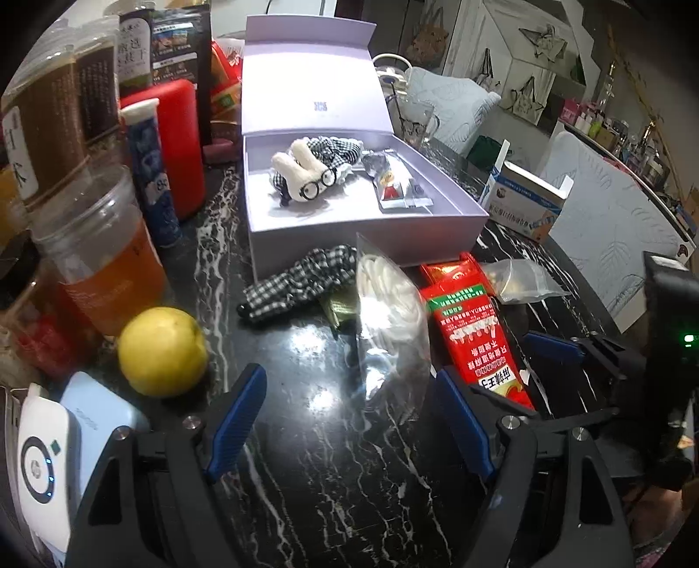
Input: Say whether the point at column 496, row 456 sits closer to the lens than the small packet located at column 393, row 184 does. (yes/no)
Output: yes
Input: Which one is more in the foreground, the point at column 393, row 68 or the open lilac box located at column 369, row 233? Answer in a sentence.
Output: Comparing the point at column 393, row 68 with the open lilac box located at column 369, row 233, the nearer to the camera is the open lilac box located at column 369, row 233.
Input: Judge whether the yellow fruit located at column 161, row 349 lies more than 5 centimetres away from the camera. (yes/no)
Output: yes
Input: Relative to the point at column 174, row 109, how far back does the bunny-eared checked scrunchie located at column 310, row 171 sit? Answer in a sentence.
Output: From the camera, the bunny-eared checked scrunchie located at column 310, row 171 is more distant than the point at column 174, row 109 by 9.2 centimetres.
